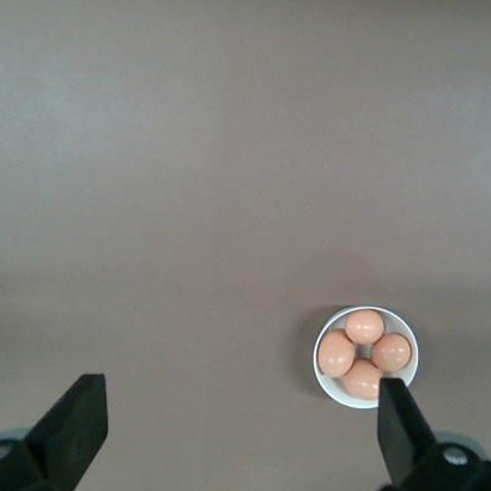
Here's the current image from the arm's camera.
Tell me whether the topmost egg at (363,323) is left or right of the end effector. right
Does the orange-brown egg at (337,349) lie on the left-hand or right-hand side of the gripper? right
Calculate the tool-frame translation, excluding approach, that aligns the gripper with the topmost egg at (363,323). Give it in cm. 11.0 centimetres to the right, 9.7 centimetres down
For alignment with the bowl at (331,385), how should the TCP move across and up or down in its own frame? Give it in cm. 7.6 centimetres to the right, 17.1 centimetres down
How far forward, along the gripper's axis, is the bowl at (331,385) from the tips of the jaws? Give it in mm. ~346 millimetres
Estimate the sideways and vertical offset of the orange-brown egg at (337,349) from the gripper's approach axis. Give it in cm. 8.1 centimetres to the right, 12.6 centimetres down
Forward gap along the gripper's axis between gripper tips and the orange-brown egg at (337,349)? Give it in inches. ~13.4 inches
